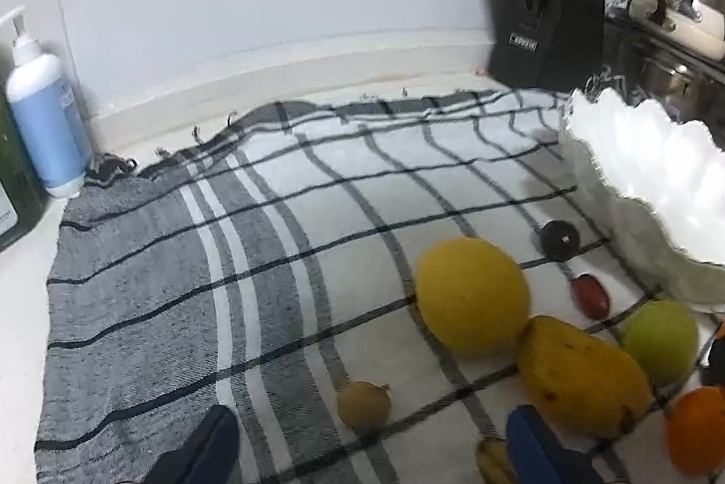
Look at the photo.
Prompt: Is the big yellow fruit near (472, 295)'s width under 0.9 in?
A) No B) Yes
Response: A

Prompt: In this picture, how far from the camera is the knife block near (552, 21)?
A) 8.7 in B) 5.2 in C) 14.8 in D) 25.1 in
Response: C

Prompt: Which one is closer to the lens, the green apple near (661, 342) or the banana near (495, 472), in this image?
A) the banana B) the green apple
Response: A

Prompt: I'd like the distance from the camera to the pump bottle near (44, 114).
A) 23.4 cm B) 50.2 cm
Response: A

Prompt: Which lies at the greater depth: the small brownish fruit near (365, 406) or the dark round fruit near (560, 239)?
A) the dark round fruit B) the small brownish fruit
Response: A

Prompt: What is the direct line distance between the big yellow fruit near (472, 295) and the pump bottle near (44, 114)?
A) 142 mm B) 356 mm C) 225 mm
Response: B

